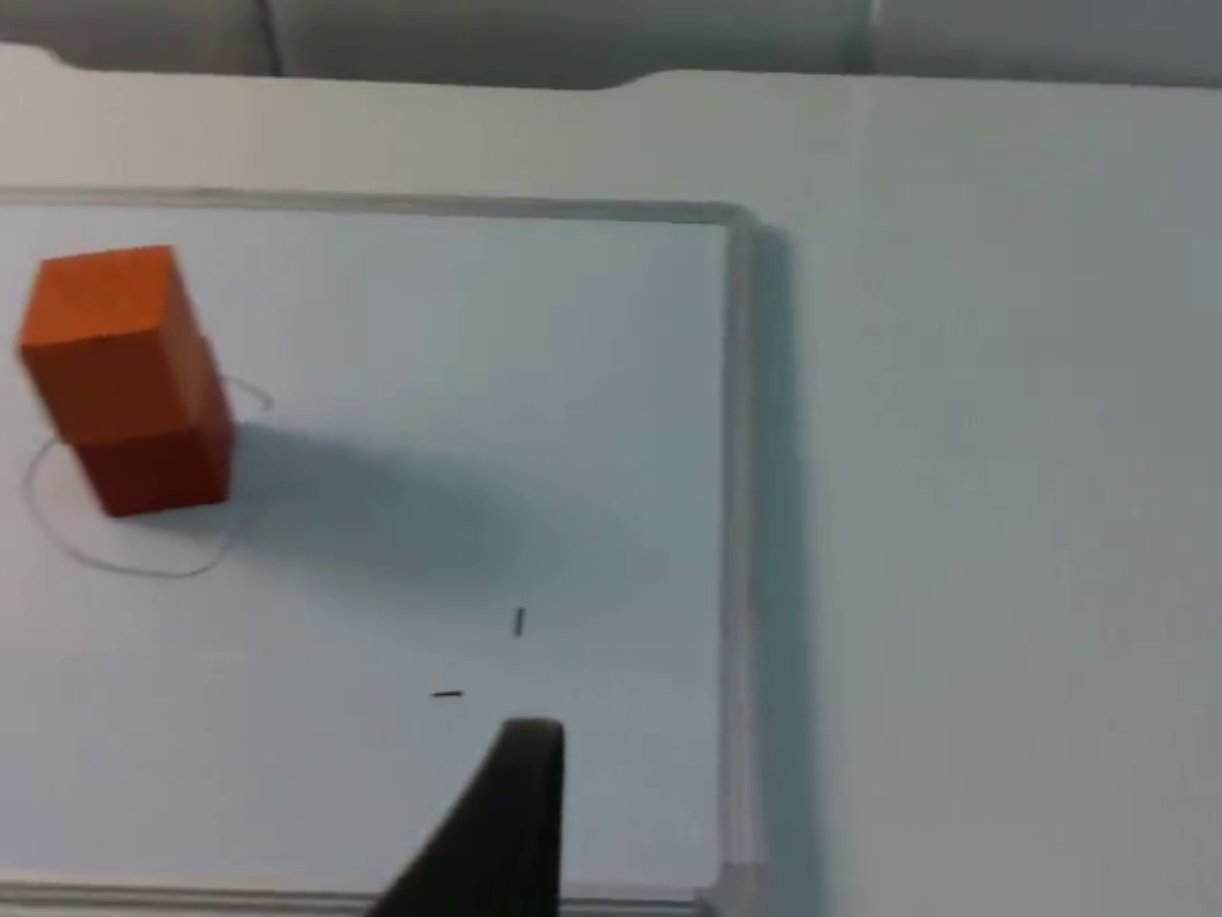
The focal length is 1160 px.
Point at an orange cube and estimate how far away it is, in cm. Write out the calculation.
Location: (117, 358)
Edges: (97, 253), (130, 439)
Apparent span = sqrt((130 - 97)^2 + (439 - 253)^2) = 189 px
Actual span: about 7.1 cm
Distance = focal length * actual span / apparent span = 1160 * 7.1 / 189 = 43.6 cm
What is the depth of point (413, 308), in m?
0.586
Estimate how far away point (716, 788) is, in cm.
41.4
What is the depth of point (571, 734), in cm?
42.8
